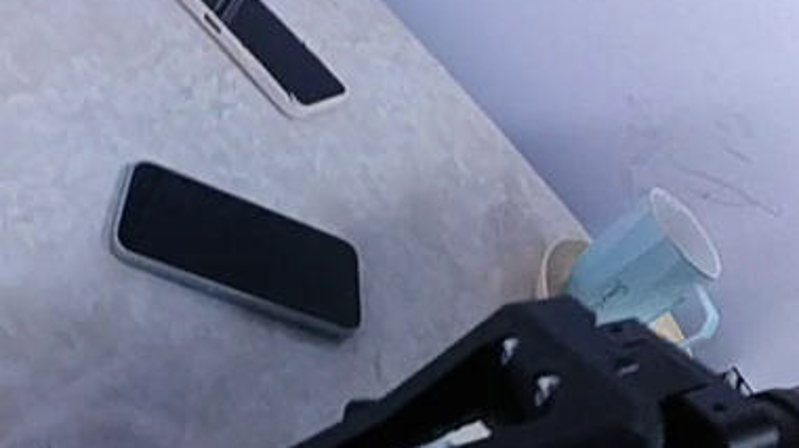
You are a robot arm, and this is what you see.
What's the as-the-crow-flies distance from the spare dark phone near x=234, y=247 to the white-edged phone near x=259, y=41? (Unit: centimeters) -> 20 cm
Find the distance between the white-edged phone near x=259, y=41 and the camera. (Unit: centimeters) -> 53 cm
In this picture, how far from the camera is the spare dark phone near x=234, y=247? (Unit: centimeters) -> 40 cm
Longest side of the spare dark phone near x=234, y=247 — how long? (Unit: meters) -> 0.15 m
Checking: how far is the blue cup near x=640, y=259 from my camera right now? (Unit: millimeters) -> 515 mm
